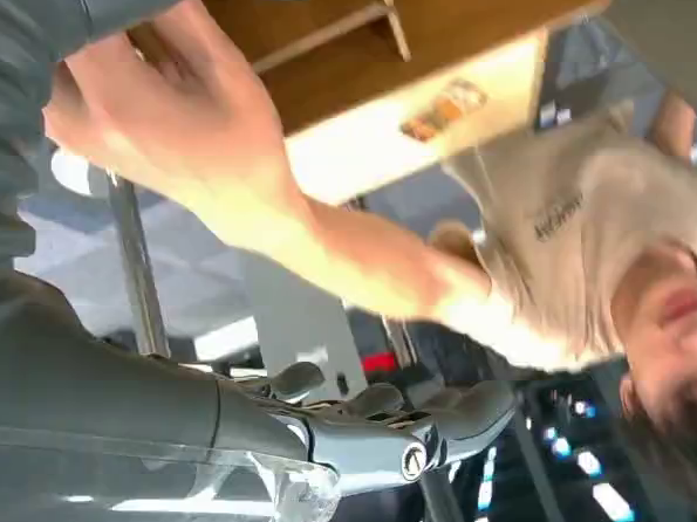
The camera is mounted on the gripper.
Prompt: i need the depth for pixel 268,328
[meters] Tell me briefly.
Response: About 1.089 m from the camera.

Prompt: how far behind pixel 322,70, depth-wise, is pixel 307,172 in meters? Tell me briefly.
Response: Around 0.318 m, I think.

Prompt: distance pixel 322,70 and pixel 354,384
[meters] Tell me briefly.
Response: approx 0.838 m

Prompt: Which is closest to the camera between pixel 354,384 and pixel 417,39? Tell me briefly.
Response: Pixel 417,39, it seems.

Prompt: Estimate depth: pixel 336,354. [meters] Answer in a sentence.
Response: Pixel 336,354 sits about 1.054 m away.

